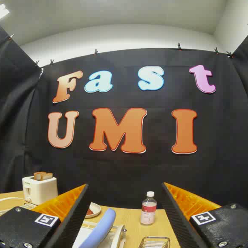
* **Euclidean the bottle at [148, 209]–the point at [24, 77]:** 145.5 centimetres
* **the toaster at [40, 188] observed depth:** 50.5 centimetres
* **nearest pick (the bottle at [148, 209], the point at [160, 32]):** The bottle at [148, 209]
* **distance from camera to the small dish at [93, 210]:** 55.2 centimetres
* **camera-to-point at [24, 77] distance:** 98.2 centimetres
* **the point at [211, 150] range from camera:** 67.2 centimetres
